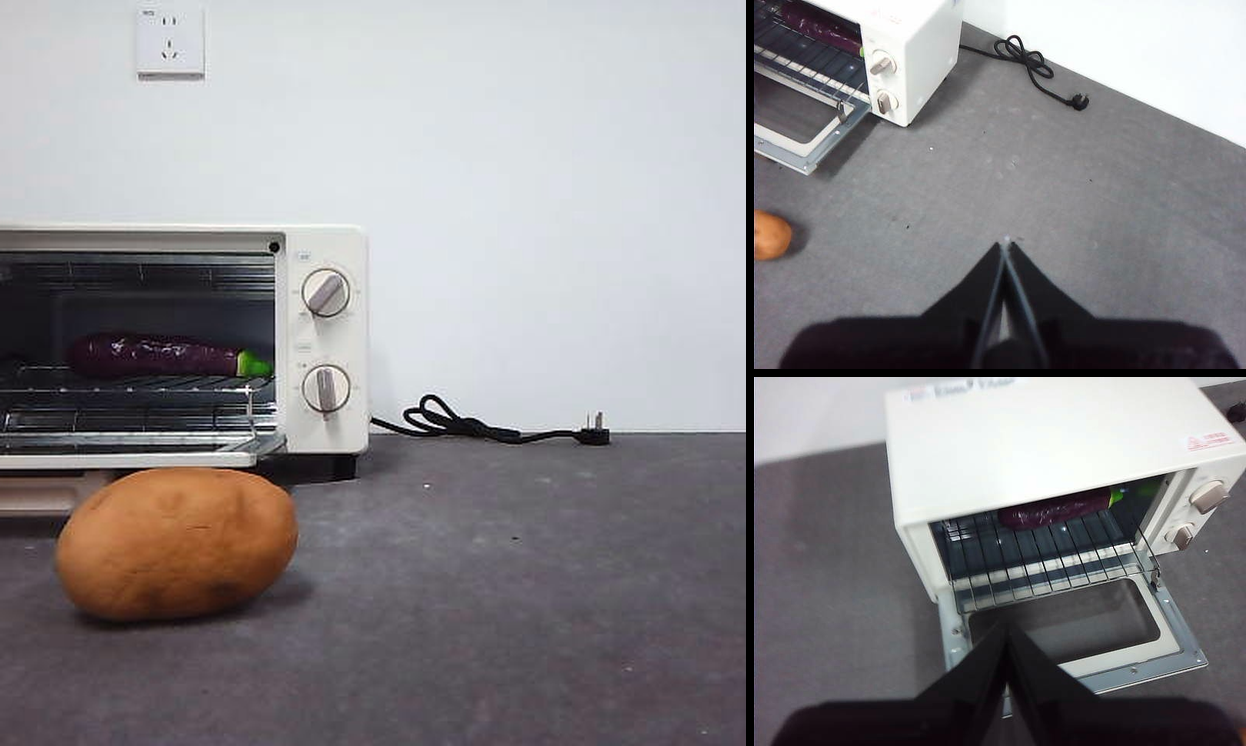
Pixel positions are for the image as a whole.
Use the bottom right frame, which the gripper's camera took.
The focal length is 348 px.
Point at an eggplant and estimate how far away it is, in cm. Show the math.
Pixel: (1054, 512)
Edge pixels: (1000, 522), (1110, 499)
Apparent size = sqrt((1110 - 1000)**2 + (522 - 499)**2) = 112 px
Real size ~ 14.5 cm
Depth = focal length * real size / apparent size = 348 * 14.5 / 112 = 45.1 cm
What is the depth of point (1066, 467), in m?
0.338
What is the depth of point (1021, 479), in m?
0.332
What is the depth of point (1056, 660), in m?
0.450
